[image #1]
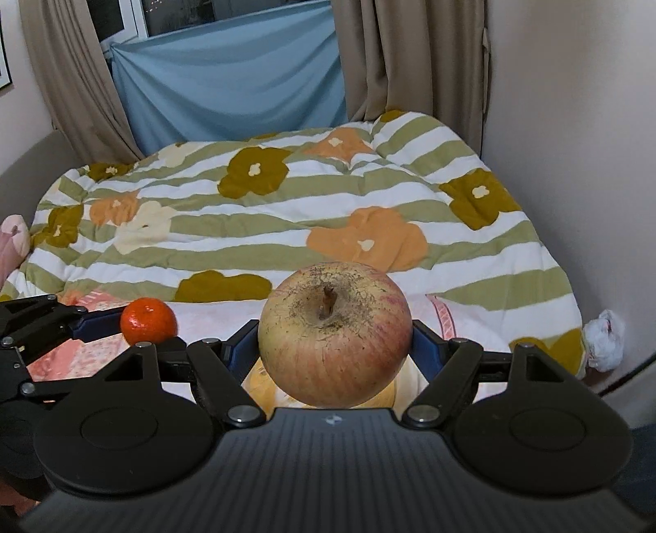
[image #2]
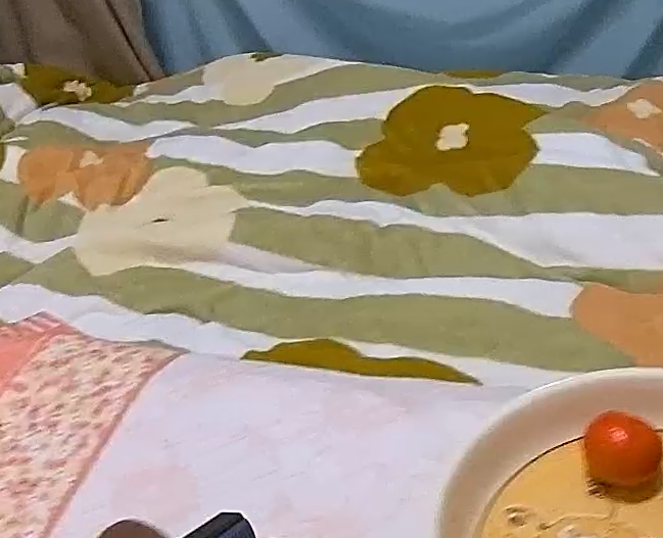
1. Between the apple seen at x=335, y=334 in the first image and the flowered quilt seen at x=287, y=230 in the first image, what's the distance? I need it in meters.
They're about 0.680 meters apart.
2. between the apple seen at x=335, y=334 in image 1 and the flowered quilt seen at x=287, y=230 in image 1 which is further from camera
My answer is the flowered quilt.
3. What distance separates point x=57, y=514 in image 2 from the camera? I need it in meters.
Estimated at 0.385 meters.
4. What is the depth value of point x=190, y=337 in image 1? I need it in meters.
Roughly 0.366 meters from the viewpoint.
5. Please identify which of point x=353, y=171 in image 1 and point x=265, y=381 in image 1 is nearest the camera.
Should be point x=265, y=381 in image 1.
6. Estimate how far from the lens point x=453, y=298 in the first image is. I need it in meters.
Its depth is about 0.578 meters.
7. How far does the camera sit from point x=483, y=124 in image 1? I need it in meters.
Roughly 1.185 meters.
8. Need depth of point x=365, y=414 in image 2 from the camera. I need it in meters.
The camera is 0.409 meters from point x=365, y=414 in image 2.
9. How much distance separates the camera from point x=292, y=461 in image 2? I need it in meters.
It's about 0.390 meters away.
